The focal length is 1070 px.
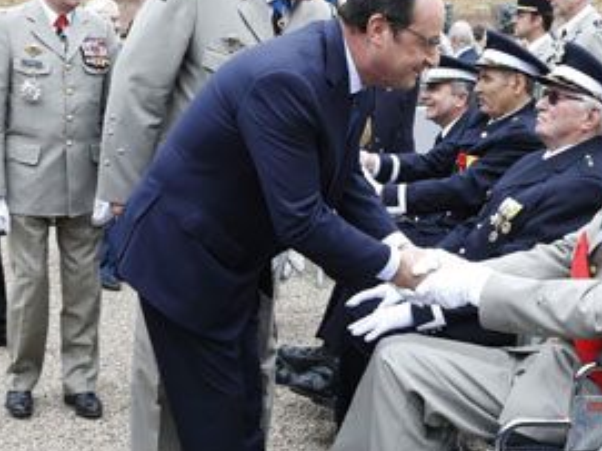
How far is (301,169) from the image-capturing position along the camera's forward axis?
9.90 feet

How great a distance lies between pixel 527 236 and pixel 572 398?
43.2 inches

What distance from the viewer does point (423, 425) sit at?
10.4ft

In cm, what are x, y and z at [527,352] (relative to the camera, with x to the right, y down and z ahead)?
(76, 42, 355)

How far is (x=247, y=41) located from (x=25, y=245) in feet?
5.65

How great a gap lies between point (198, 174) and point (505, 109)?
2.14 metres

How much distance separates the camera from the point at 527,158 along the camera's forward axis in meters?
4.25

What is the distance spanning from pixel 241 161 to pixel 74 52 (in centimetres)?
213

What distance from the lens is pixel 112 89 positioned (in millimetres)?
4093

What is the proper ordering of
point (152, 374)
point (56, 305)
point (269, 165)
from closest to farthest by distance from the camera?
point (269, 165), point (152, 374), point (56, 305)

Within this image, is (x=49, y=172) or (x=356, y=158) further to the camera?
(x=49, y=172)

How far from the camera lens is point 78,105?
16.6 ft

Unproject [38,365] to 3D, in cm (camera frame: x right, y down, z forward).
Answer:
(-124, 66, 518)

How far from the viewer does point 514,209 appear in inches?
158

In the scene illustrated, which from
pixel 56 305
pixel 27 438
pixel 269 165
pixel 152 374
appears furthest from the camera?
pixel 56 305

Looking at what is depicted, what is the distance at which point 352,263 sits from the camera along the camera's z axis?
3130 millimetres

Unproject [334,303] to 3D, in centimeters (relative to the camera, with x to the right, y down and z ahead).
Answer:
(16, 37, 514)

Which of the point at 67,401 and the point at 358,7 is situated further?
the point at 67,401

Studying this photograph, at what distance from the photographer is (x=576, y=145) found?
3999 millimetres

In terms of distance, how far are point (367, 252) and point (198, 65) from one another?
1244 millimetres

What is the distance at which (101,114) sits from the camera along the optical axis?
16.9 ft

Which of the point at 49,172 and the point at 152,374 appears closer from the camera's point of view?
the point at 152,374

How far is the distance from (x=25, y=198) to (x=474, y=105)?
2529 millimetres
